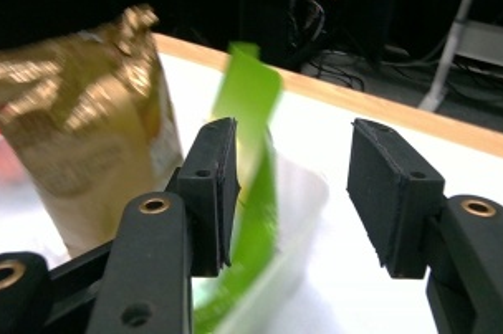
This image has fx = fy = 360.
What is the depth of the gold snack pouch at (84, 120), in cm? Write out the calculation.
Actual size ≈ 7.4 cm
Edge pixels: (20, 158), (163, 75)
Size in the image = sqrt((163 - 20)^2 + (158 - 75)^2) = 165 px
Depth = focal length * actual size / size in the image = 360 * 7.4 / 165 = 16.1 cm
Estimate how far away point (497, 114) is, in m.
1.58
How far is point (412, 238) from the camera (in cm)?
7.5
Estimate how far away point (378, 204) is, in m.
0.08
